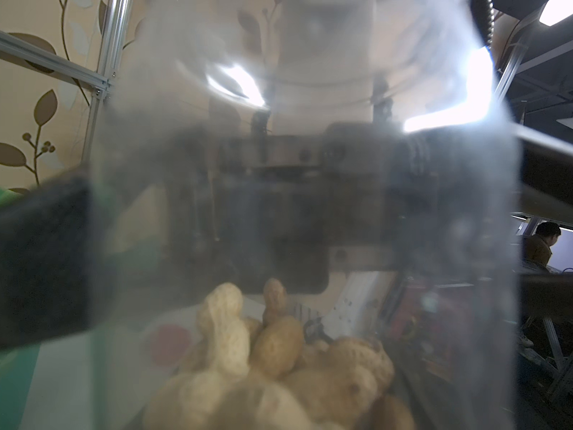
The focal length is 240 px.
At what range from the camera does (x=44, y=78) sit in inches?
23.21

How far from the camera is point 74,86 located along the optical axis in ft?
2.15

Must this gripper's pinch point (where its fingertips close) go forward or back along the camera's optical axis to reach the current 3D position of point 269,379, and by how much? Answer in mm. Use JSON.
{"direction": "back", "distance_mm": 36}

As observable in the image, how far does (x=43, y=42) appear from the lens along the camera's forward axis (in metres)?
0.56

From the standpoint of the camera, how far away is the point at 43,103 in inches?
23.82

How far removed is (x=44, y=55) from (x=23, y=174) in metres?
0.27

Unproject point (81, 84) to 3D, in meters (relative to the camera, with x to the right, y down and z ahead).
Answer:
(-0.548, -0.329, 0.670)

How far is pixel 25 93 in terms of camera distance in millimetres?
565

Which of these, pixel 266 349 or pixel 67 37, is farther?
pixel 67 37

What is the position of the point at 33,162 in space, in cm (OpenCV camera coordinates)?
(-62.5, -12.3, 62.6)

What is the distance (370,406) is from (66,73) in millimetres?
866

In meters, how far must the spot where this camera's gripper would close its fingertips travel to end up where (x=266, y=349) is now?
0.04

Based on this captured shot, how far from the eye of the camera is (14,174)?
0.60 m

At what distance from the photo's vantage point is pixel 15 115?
0.56 meters

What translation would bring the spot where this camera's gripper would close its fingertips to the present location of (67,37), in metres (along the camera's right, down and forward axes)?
(-0.530, -0.451, 0.508)

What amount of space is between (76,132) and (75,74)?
146 mm

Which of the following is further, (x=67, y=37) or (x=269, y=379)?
(x=67, y=37)

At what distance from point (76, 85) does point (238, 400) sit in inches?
34.81

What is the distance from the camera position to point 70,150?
2.312 ft

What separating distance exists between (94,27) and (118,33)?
5.3cm

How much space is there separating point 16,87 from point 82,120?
161mm

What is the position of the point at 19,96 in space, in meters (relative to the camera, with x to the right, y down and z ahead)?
(-0.586, -0.246, 0.557)

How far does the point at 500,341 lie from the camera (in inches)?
2.62
